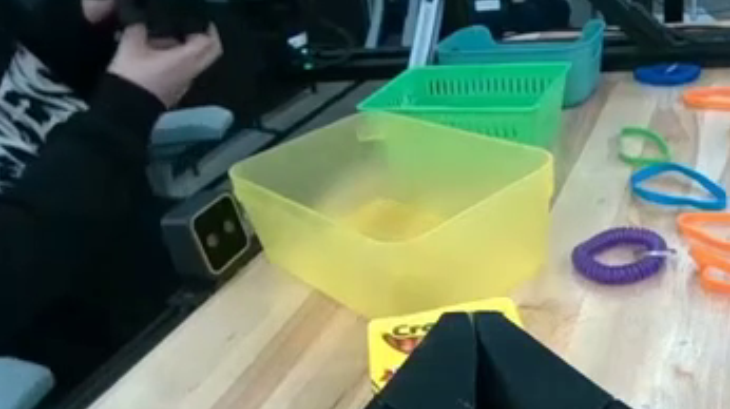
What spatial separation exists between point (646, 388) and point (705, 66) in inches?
18.86

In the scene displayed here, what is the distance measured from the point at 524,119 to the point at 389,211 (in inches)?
4.69

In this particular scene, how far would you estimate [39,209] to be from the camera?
1.704 ft

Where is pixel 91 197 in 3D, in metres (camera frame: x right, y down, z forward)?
(-0.205, -0.005, 0.533)

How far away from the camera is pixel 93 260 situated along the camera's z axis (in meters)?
0.543

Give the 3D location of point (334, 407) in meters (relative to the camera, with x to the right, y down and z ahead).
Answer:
(-0.014, 0.098, 0.327)

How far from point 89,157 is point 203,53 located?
12.2 cm

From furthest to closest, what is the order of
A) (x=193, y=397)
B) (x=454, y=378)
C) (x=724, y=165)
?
(x=724, y=165)
(x=193, y=397)
(x=454, y=378)

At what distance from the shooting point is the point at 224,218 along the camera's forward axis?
18.04 inches

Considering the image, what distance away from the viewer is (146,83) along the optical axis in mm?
553

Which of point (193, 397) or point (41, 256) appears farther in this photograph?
point (41, 256)

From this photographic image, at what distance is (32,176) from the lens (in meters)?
0.530

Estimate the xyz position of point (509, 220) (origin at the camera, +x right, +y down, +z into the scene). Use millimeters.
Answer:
(78, 9, 365)

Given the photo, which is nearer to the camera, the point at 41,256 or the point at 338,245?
the point at 338,245

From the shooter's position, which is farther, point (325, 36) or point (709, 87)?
point (325, 36)

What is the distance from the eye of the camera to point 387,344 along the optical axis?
0.323 m

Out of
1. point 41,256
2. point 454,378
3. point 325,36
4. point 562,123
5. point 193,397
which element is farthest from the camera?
point 325,36

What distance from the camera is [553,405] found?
71 millimetres

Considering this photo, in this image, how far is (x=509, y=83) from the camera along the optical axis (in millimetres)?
593

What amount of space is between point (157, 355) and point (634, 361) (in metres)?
0.262

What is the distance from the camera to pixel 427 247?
33.8 cm

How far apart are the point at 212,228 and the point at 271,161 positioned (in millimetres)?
59

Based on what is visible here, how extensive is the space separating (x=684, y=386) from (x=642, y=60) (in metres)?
0.483
